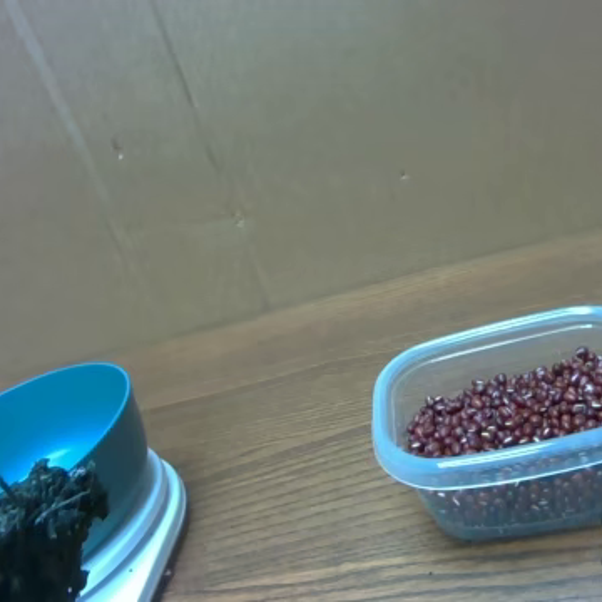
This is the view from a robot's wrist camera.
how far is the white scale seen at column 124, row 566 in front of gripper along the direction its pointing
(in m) Approximately 0.150 meters.
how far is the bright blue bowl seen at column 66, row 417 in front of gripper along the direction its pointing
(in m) Approximately 0.260 meters.
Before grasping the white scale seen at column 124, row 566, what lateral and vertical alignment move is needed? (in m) The move is 0.139 meters left and 0.204 meters down.
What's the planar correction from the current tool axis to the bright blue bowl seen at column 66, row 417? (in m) The in-plane displacement from the gripper axis to the bright blue bowl seen at column 66, row 417 amounts to 0.224 meters left and 0.180 meters down.
